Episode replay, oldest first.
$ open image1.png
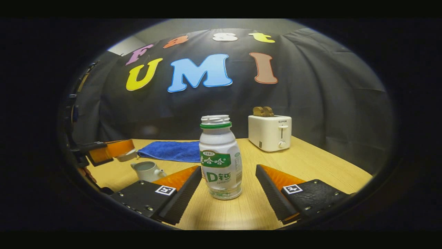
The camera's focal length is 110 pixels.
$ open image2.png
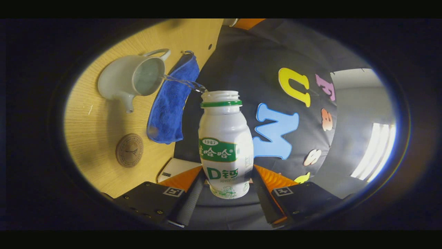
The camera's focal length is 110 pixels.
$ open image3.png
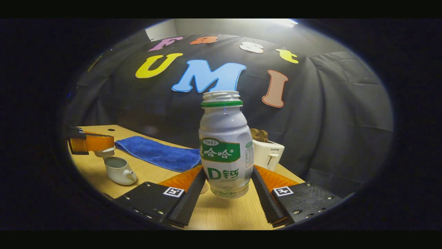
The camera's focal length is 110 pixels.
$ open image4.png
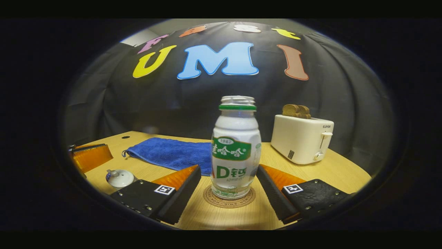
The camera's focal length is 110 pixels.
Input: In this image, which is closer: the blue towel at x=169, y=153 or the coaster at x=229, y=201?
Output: Pretty sure it's the coaster.
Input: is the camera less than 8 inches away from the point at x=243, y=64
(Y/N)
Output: N
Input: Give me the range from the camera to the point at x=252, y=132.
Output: I'd say 4.0 inches.
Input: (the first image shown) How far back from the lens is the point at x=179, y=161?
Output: About 13.2 inches from the camera.
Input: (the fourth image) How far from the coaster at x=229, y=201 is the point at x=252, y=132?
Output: Around 5.4 inches.
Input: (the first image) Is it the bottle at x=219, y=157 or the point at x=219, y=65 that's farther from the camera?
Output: I'd go with the point at x=219, y=65.
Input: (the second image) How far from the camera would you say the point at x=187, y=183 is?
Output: It's about 3.7 inches away.
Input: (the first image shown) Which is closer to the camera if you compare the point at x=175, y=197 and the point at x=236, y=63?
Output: The point at x=175, y=197 is closer.
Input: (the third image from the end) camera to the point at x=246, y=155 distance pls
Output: Estimated at 4.2 inches.
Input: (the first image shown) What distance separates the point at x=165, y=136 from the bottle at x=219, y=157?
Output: It comes to 23.9 inches.
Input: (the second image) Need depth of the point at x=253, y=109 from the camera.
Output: About 20.8 inches.
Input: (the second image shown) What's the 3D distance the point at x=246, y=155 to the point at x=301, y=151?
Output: Estimated: 29.9 inches.
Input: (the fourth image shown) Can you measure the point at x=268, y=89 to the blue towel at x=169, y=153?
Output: About 18.3 inches apart.
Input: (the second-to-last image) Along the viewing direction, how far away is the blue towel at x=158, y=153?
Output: It's 12.2 inches away.
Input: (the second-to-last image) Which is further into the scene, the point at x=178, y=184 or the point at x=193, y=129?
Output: It would be the point at x=193, y=129.
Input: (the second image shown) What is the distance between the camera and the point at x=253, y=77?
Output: Close to 19.5 inches.
